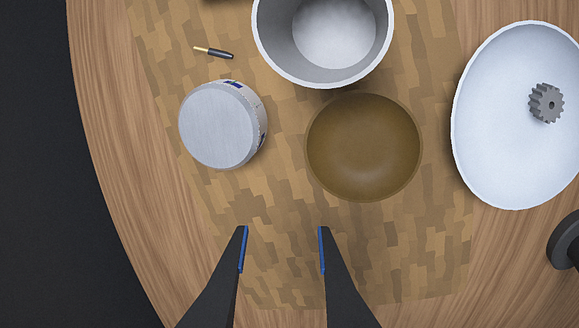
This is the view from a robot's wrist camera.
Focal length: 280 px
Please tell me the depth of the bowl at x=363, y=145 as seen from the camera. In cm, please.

25.8 cm.

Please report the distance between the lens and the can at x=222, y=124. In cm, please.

24.7 cm.

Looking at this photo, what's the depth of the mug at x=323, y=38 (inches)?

8.9 in.

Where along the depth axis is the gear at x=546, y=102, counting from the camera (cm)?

17.8 cm.

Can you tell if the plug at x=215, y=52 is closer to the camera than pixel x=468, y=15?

No.

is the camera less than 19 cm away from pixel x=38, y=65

No.

